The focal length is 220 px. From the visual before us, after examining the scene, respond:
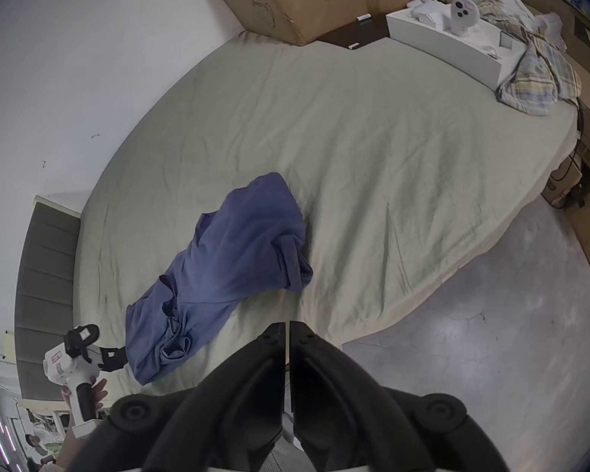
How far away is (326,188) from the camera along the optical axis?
28.2 centimetres

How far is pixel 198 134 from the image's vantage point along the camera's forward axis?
18.06 inches

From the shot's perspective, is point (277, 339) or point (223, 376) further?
point (277, 339)

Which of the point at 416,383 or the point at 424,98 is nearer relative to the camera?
the point at 424,98

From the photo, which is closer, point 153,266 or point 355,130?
point 355,130

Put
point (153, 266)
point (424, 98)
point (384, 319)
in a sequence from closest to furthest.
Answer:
point (384, 319)
point (424, 98)
point (153, 266)

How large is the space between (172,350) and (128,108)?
3.745ft

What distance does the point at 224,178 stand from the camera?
0.365 meters

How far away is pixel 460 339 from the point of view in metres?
0.483

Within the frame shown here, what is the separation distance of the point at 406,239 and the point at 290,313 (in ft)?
0.530

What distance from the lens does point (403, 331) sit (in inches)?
22.31

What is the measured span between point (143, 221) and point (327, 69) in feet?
1.813

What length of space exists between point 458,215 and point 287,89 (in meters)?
0.388

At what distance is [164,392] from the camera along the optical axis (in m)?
0.288

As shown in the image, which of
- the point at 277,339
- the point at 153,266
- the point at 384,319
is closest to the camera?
the point at 277,339

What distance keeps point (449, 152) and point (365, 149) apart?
0.120 meters

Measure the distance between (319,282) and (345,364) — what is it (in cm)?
18.0

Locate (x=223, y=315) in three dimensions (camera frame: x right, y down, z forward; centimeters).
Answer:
(-9.6, 10.7, 26.8)

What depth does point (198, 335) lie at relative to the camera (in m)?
0.271

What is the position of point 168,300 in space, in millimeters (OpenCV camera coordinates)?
(-193, 99, 282)

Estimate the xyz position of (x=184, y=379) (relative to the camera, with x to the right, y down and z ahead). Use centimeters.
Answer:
(-18.4, 24.4, 27.8)

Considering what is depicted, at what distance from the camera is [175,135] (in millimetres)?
518

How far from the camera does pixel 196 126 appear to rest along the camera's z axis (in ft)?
1.575
